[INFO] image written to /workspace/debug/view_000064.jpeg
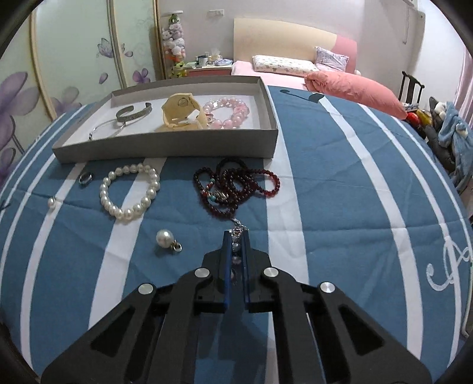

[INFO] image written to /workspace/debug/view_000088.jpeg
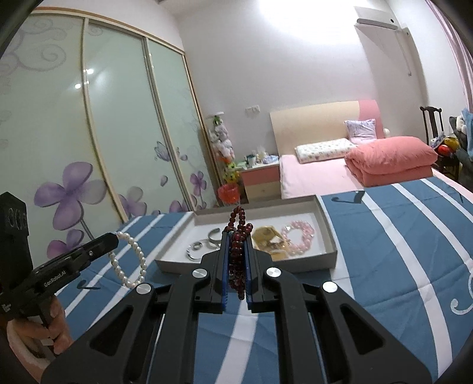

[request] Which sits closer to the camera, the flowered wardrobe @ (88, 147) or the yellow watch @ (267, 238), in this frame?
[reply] the yellow watch
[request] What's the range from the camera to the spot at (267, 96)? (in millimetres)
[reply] 1986 millimeters
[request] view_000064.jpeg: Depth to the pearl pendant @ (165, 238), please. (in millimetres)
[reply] 117 millimeters
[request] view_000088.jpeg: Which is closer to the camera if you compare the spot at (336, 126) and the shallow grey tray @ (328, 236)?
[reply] the shallow grey tray @ (328, 236)
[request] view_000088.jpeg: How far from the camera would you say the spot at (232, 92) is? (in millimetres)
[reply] 2056 millimeters
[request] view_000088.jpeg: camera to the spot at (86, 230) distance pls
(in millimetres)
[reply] 691 millimeters
